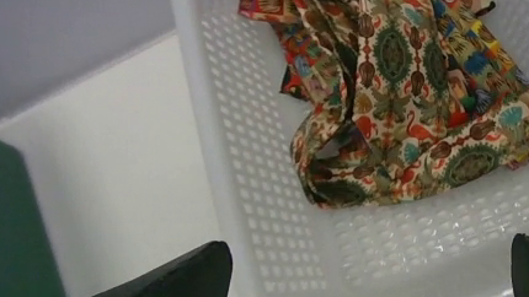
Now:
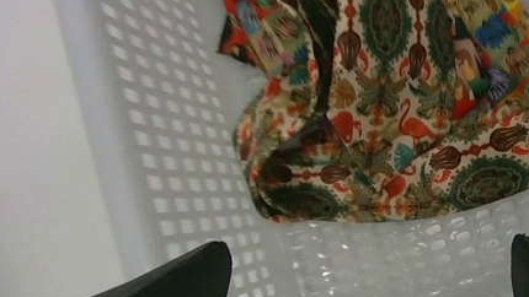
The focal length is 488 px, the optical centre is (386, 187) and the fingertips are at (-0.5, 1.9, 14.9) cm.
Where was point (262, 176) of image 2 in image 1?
[310, 170]
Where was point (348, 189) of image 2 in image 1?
[373, 181]
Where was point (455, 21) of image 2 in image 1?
[448, 57]
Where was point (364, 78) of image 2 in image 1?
[378, 93]
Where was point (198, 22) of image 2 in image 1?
[268, 73]
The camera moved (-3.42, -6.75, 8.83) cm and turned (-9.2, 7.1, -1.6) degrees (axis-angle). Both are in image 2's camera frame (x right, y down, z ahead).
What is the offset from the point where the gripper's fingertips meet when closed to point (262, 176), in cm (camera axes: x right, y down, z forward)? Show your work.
Same point in image 1: (310, 170)
Lens distortion: small
Corrected for the turn = (310, 170) rotated by (9.2, -7.1, 1.6) degrees = (246, 86)
Disparity in y = 86 - 176 = -90 px
Pixels from centre = 86 - 187 = -101 px
Depth = (focal length × move down - pixels from centre × move ahead) / disparity = (488 × (-6.75) - (-101) × 8.83) / (-90) = (-3294 - (-891.83)) / (-90) = -2402.17 / (-90) = 26.7 cm
Right of the camera = (x - centre x) × depth / focal length = (262 - 386) × 26.7 / 488 = -6.8 cm
Down from the camera = (y - centre y) × depth / focal length = (176 - 187) × 26.7 / 488 = -0.6 cm
From the fingertips = (right, down, depth) - fingertips = (-6.8, -0.6, 26.7) - (-0.5, 1.9, 14.9) = (-6.3, -2.5, 11.8) cm
Would closing now pinch that exact spot? no
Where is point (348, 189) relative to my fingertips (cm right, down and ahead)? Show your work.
Same point in image 1: (373, 181)
Lens distortion: small
Corrected for the turn = (373, 181) rotated by (9.2, -7.1, 1.6) degrees = (312, 100)
Disparity in y = 100 - 189 = -89 px
Pixels from centre = 100 - 187 = -87 px
Depth = (focal length × move down - pixels from centre × move ahead) / disparity = (488 × (-6.75) - (-87) × 8.83) / (-89) = (-3294 - (-768.21)) / (-89) = -2525.79 / (-89) = 28.4 cm
Right of the camera = (x - centre x) × depth / focal length = (348 - 386) × 28.4 / 488 = -2.2 cm
Down from the camera = (y - centre y) × depth / focal length = (189 - 187) × 28.4 / 488 = 0.1 cm
From the fingertips = (right, down, depth) - fingertips = (-2.2, 0.1, 28.4) - (-0.5, 1.9, 14.9) = (-1.7, -1.8, 13.5) cm
Would closing now pinch that exact spot? no
